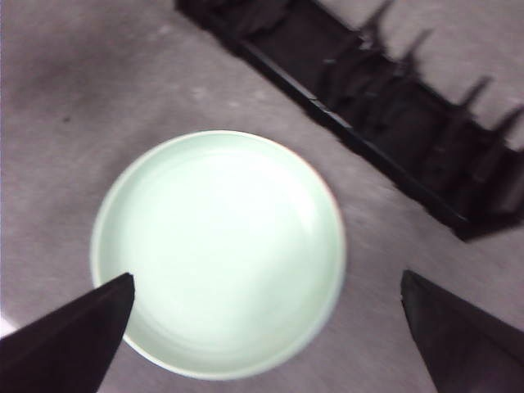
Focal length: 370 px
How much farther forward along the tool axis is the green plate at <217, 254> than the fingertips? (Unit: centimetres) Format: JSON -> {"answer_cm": 18.2}
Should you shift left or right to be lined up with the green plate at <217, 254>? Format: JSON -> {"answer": "left"}
